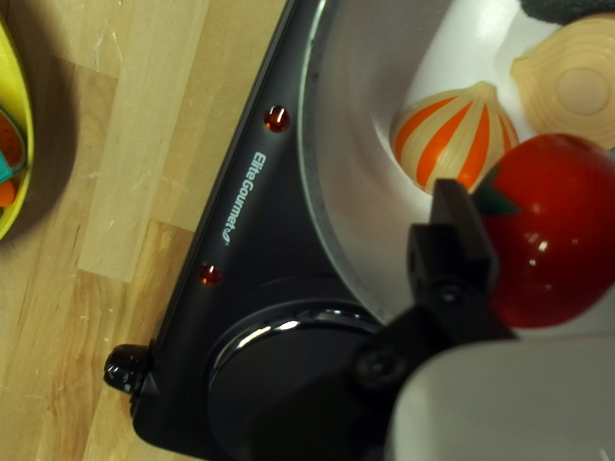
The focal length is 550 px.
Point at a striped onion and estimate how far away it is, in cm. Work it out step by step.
Location: (449, 146)
Endpoints: (400, 167), (508, 115)
Size in pixels = √((508 - 400)² + (167 - 115)²) = 120 px
Real size ≈ 4.7 cm
Depth = focal length × real size / size in pixels = 550 × 4.7 / 120 = 21.5 cm
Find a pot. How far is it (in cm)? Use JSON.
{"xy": [357, 192], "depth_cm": 19.6}
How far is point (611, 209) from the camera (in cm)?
14.1
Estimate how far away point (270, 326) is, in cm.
30.3
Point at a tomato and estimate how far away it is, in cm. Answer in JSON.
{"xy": [562, 228], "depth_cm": 13.9}
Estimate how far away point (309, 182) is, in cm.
15.4
